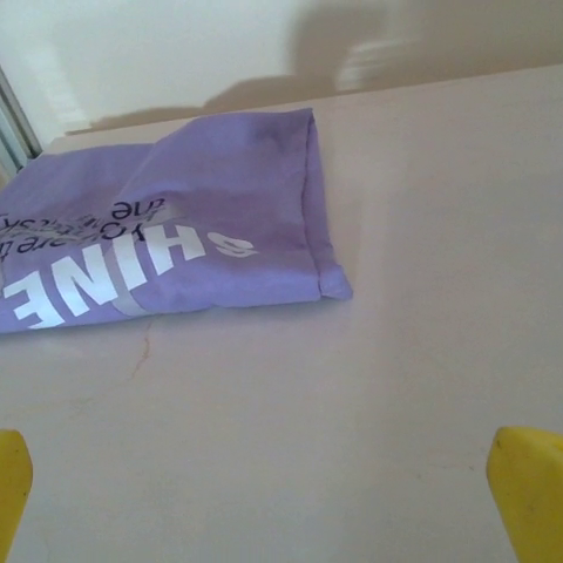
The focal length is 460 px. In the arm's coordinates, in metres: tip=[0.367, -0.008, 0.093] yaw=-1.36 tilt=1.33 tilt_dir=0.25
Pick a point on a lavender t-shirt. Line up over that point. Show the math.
Lavender t-shirt: pixel (205, 217)
Going straight down, the gripper lands: below the image
Gap right in the image ≈ -0.035 m
Gap up in the image ≈ 0.176 m
Image right, in the arm's axes = (cos(yaw), sin(yaw)) = (cos(-1.36), sin(-1.36)) = (0.209, -0.978)
Image up, in the arm's axes = (-sin(yaw), cos(yaw)) = (0.978, 0.209)
Move = gap right × image right + gap up × image up = -0.035 × (0.209, -0.978) + 0.176 × (0.978, 0.209) = (0.165, 0.071) m
Goal = tip + move = (0.367, -0.008) + (0.165, 0.071) = (0.532, 0.063) m
Distance to move = √(0.165² + 0.071²) = 0.180 m
Already lined up (within 0.02 m)? 0.180 ≥ 0.02, so no
